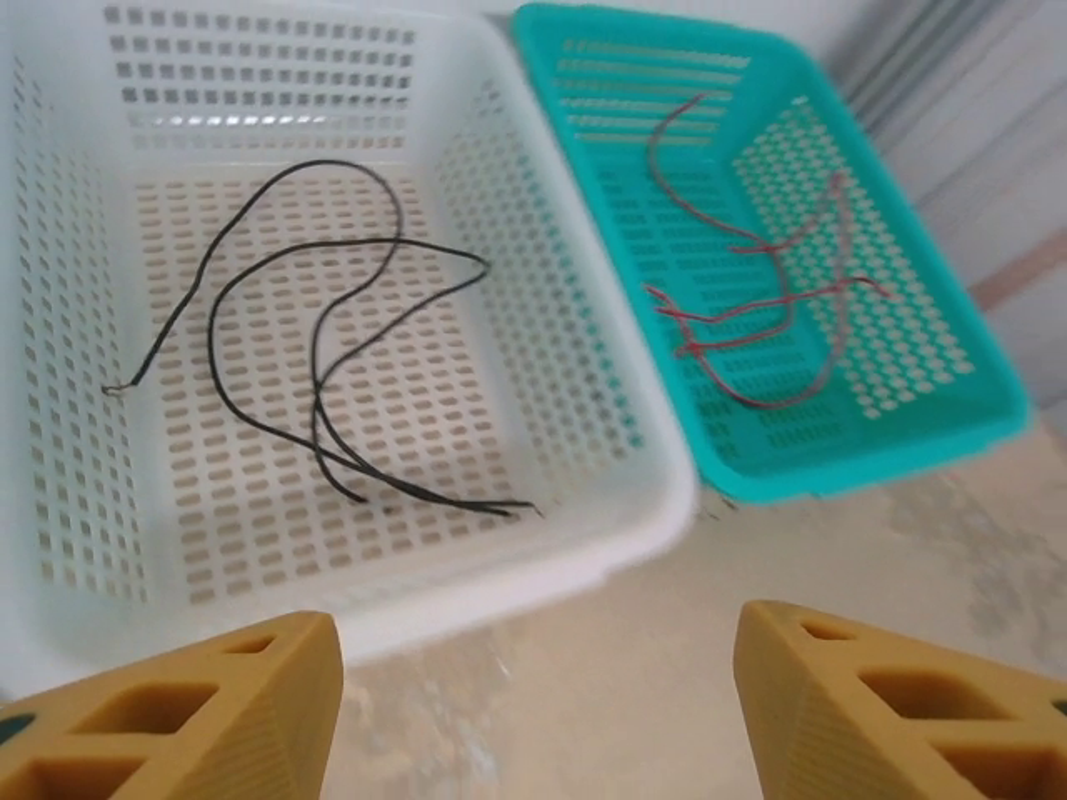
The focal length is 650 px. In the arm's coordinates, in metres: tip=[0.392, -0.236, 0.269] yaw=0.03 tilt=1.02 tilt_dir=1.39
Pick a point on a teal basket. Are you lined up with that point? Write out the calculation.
Teal basket: at (924, 390)
Going straight down, the gripper lands at: (353, 728)
Offset right in the image ≈ 0.348 m
Offset up in the image ≈ 0.214 m
Image right, in the arm's axes = (cos(yaw), sin(yaw)) = (cos(0.03), sin(0.03)) = (1.000, 0.030)
Image up, in the arm's axes = (-sin(yaw), cos(yaw)) = (-0.030, 1.000)
Move = offset right · image right + offset up · image up = 0.348 · (1.000, 0.030) + 0.214 · (-0.030, 1.000) = (0.342, 0.224) m
Goal = tip + move = (0.392, -0.236) + (0.342, 0.224) = (0.734, -0.012) m
Distance to move = √(0.342² + 0.224²) = 0.409 m
Lined up (within 0.02 m)? 0.409 ≥ 0.02, so no
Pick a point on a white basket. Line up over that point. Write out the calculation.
White basket: at (164, 525)
Going straight down, the gripper lands at: (353, 728)
Offset right in the image ≈ -0.101 m
Offset up in the image ≈ 0.082 m
Image right, in the arm's axes = (cos(yaw), sin(yaw)) = (cos(0.03), sin(0.03)) = (1.000, 0.030)
Image up, in the arm's axes = (-sin(yaw), cos(yaw)) = (-0.030, 1.000)
Move = offset right · image right + offset up · image up = -0.101 · (1.000, 0.030) + 0.082 · (-0.030, 1.000) = (-0.103, 0.079) m
Goal = tip + move = (0.392, -0.236) + (-0.103, 0.079) = (0.289, -0.157) m
Distance to move = √((-0.103)² + 0.079²) = 0.130 m
Lined up before moving (within 0.02 m)? 0.130 ≥ 0.02, so no
